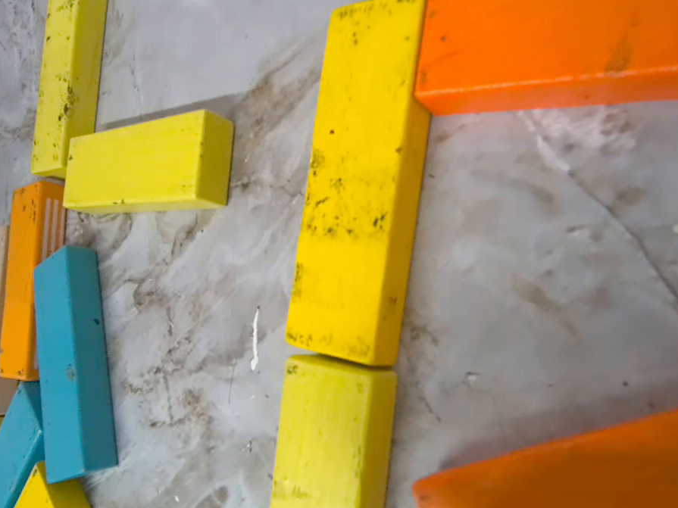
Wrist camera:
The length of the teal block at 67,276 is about 8.8 centimeters.
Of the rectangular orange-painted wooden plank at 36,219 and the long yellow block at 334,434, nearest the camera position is the long yellow block.
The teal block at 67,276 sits 21.4 centimeters from the camera.
